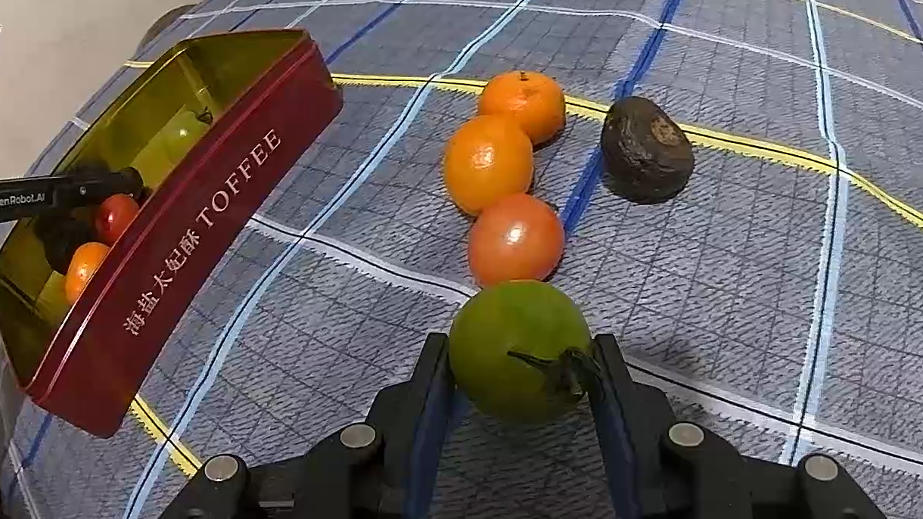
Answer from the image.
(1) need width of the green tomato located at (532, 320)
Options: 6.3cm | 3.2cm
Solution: 3.2cm
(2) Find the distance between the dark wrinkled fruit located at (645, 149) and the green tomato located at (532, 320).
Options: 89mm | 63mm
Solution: 89mm
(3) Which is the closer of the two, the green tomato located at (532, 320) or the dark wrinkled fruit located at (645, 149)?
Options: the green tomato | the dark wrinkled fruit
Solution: the green tomato
